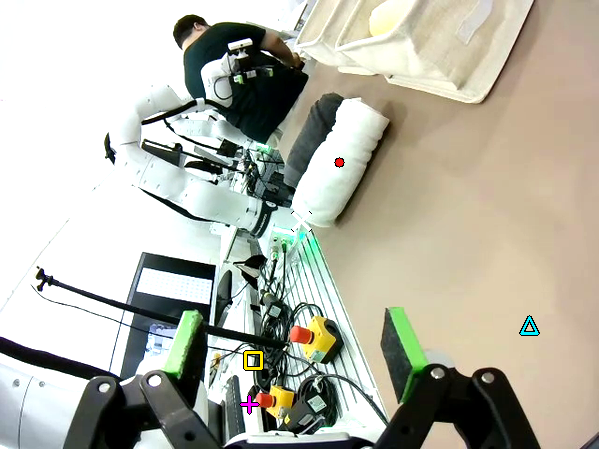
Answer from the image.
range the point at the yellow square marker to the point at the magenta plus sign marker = 0.162 m
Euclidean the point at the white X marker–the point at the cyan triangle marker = 0.931 m
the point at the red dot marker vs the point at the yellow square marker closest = the point at the red dot marker
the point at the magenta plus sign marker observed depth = 0.986 m
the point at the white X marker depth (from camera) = 1.123 m
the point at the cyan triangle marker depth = 0.215 m
